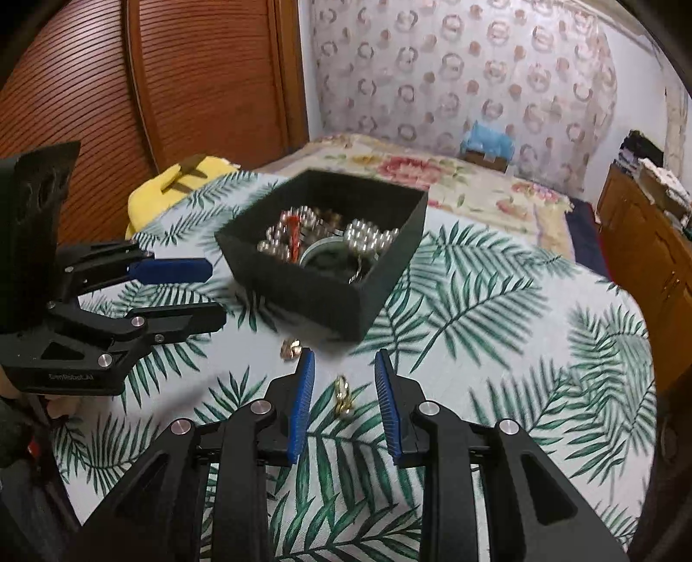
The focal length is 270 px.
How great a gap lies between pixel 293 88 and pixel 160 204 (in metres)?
1.084

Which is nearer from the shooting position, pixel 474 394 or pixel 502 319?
pixel 474 394

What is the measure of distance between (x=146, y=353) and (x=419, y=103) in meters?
2.112

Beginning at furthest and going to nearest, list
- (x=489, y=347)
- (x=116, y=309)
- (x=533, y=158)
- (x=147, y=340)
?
(x=533, y=158) > (x=116, y=309) > (x=489, y=347) > (x=147, y=340)

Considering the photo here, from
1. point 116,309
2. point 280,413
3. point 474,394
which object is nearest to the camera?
point 280,413

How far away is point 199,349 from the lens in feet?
0.601

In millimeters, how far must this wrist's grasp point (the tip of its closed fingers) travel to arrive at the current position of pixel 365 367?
43

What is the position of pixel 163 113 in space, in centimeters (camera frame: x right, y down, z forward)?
(-62.0, -60.9, 59.7)

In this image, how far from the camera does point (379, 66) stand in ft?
4.699

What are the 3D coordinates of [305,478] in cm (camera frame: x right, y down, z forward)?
(-2.2, 10.5, 12.2)

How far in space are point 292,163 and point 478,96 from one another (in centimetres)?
143.3

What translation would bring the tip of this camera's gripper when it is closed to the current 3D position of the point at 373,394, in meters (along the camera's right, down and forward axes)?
(0.017, 0.027, 0.027)

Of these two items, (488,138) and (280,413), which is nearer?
(280,413)

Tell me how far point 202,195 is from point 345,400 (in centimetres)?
39.1

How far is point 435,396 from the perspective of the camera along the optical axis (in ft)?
0.495

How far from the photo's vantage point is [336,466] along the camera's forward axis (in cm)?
12.7

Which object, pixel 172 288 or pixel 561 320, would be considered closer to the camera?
pixel 561 320

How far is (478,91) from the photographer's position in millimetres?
1273

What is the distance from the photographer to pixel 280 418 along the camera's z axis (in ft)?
0.250

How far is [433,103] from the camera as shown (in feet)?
4.892

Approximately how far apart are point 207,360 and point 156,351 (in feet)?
0.189

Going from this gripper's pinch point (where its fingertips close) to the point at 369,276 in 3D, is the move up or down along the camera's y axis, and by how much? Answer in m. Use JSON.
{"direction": "up", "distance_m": 0.045}

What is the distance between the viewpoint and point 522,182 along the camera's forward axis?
0.974 m

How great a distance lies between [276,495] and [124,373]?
103 millimetres

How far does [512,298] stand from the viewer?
19.5 centimetres

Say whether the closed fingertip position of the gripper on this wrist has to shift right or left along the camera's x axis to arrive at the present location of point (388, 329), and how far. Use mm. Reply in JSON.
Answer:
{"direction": "right", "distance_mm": 30}

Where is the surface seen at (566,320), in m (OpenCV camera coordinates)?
(0.195, 0.026, 0.173)
